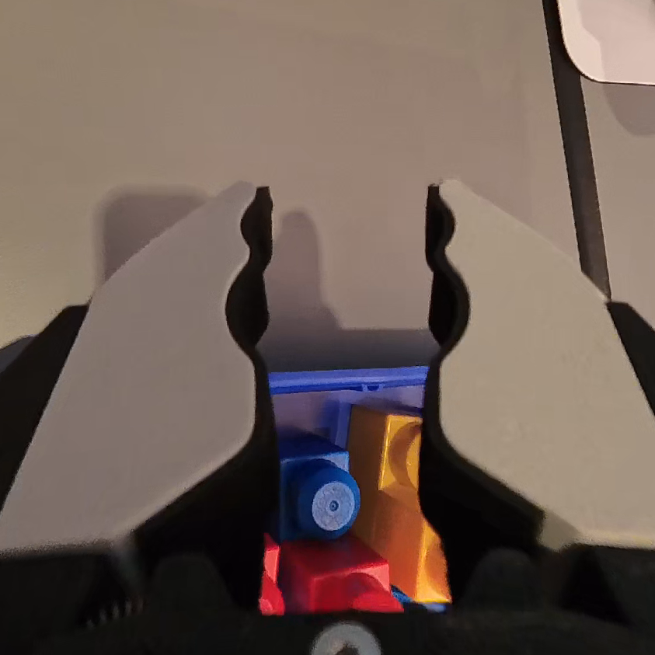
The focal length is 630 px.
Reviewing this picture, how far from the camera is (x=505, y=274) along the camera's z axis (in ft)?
0.327

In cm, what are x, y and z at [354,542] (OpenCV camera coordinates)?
(1.3, 8.2, 26.9)

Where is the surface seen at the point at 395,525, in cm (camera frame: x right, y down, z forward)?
(3.0, 7.6, 27.1)

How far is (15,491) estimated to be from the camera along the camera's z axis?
73 mm

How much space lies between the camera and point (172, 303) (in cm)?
9.6

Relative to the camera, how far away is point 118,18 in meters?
0.279

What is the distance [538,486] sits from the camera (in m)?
0.071

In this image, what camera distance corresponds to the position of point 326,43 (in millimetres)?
319

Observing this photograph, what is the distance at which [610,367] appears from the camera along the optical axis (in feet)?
0.274

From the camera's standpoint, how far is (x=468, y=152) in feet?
1.159

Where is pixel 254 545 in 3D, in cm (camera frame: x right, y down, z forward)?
(-0.9, 2.6, 8.5)

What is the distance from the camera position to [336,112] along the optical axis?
0.321 metres
